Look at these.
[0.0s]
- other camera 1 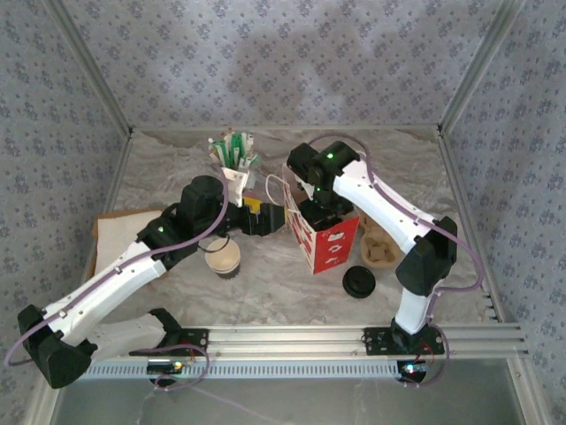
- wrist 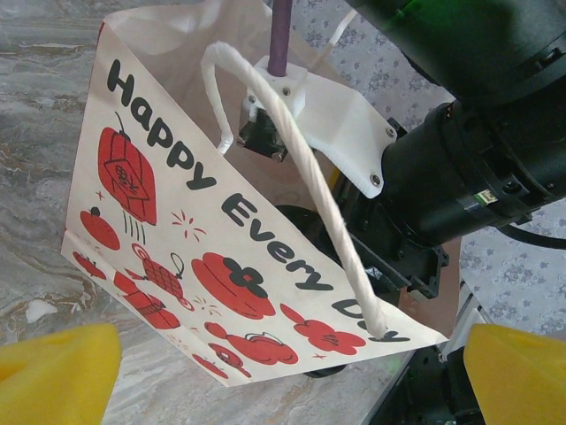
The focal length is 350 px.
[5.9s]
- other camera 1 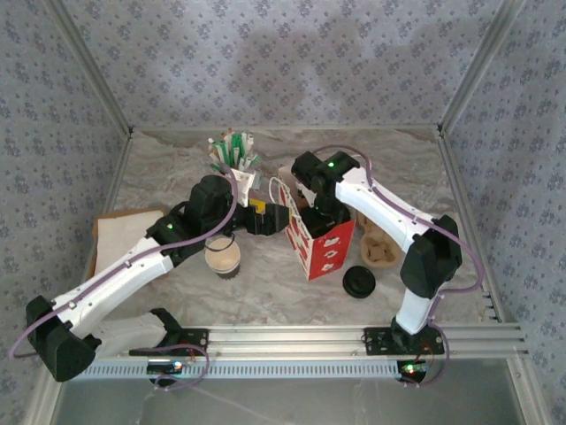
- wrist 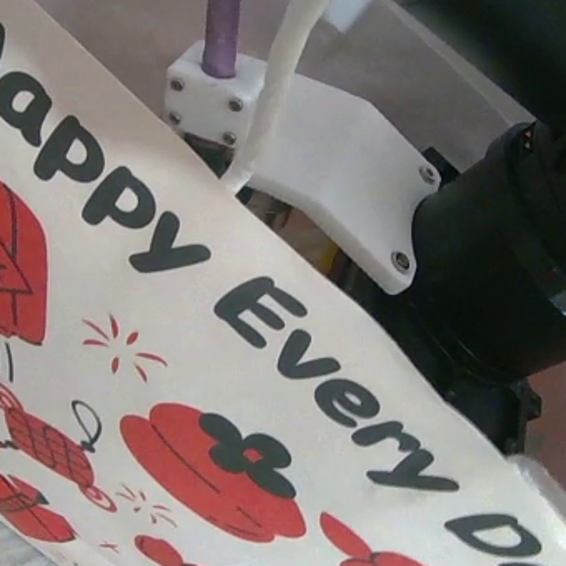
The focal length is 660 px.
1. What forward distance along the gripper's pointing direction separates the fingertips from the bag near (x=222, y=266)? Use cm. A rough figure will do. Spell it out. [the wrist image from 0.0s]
Ten centimetres
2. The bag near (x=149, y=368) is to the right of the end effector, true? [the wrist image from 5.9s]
No
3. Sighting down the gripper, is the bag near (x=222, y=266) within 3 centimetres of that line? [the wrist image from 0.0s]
No
